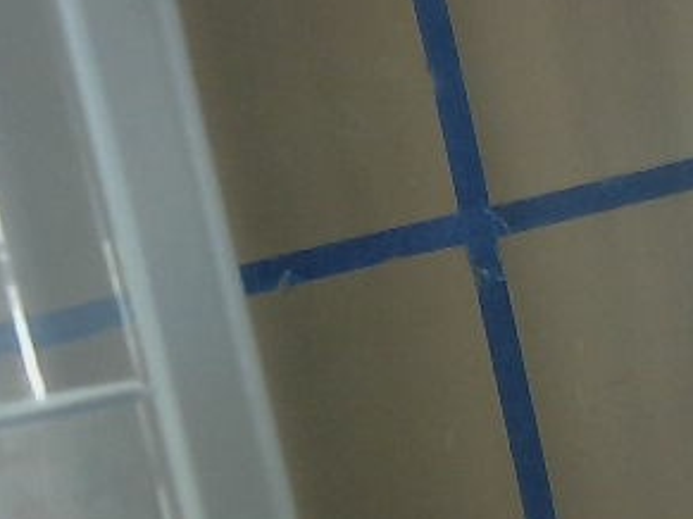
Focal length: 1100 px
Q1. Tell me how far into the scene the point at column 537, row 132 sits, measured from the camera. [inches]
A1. 13.3

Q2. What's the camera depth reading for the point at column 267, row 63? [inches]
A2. 12.9

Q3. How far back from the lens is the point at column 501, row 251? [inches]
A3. 13.5

